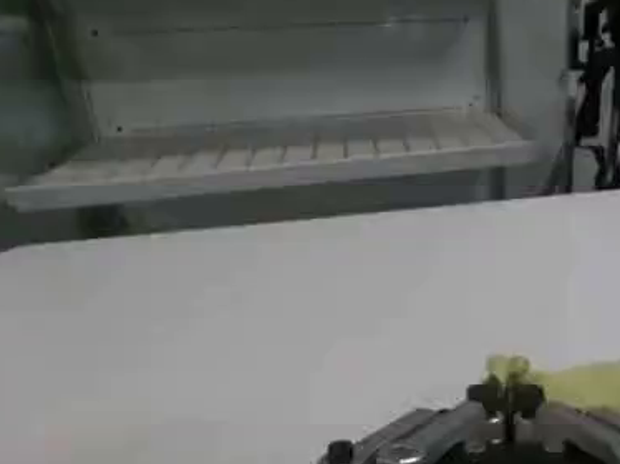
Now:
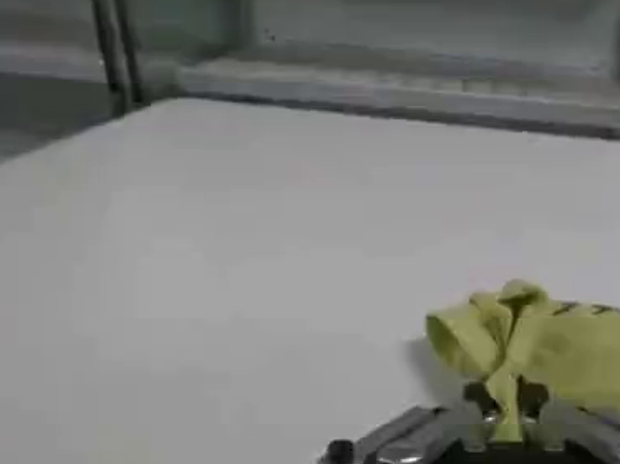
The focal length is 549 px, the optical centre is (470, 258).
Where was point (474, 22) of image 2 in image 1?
[339, 78]
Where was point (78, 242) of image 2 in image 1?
out of view
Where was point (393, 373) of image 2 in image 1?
out of view
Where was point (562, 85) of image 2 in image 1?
[442, 128]
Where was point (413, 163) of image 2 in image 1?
[315, 279]
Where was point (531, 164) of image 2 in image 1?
[441, 250]
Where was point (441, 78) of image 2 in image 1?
[317, 143]
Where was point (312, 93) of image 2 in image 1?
[178, 187]
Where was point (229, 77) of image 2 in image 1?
[75, 186]
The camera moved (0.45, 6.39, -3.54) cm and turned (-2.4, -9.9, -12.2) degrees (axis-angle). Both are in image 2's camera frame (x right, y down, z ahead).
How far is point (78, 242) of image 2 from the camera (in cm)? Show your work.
Match in image 1: out of view, so can't triangulate
Estimated depth ≈ 31.0 cm
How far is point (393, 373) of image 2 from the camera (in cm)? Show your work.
Match in image 1: out of view, so can't triangulate
Estimated depth ≈ 23.7 cm
